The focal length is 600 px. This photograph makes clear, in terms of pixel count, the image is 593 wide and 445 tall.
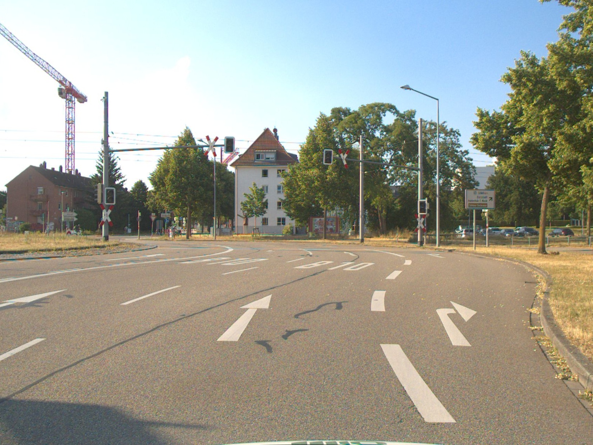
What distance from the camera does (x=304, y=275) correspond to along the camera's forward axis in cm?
1731

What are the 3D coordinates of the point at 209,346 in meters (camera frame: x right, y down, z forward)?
(-1.08, 1.47, 7.43)

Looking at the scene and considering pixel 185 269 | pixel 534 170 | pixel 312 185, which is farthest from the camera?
pixel 312 185

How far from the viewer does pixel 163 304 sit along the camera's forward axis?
10863 mm

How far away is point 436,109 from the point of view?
132 ft

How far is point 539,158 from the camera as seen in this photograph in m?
28.7

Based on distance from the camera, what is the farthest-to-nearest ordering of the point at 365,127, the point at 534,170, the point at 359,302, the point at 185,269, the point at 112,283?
the point at 365,127, the point at 534,170, the point at 185,269, the point at 112,283, the point at 359,302

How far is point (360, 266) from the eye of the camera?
20.8m

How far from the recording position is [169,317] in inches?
376

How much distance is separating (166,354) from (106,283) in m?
7.92

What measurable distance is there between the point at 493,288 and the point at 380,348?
7.69m

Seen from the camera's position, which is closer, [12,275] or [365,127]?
[12,275]

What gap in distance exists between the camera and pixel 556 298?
11118mm

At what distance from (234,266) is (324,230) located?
1474 inches

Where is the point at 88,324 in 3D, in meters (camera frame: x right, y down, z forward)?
(-3.04, 1.43, 8.83)

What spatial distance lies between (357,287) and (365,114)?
47883 mm

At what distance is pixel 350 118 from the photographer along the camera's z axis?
6021 centimetres

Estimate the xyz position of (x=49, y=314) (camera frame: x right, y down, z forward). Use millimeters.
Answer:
(-3951, 1405, 9671)

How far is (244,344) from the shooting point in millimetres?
7597

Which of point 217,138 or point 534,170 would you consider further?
point 217,138

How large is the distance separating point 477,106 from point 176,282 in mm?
20279

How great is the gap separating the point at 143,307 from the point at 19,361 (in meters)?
3.92
